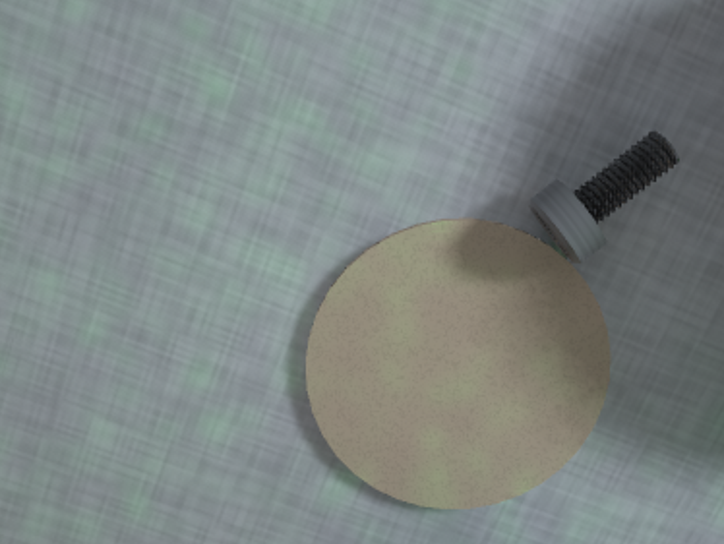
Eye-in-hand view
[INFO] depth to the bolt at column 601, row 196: 197 millimetres
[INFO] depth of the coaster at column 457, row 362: 219 millimetres
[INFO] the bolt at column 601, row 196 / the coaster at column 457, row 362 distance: 64 millimetres
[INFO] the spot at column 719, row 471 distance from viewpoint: 229 millimetres
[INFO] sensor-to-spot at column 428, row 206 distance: 214 millimetres
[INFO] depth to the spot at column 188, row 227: 217 millimetres
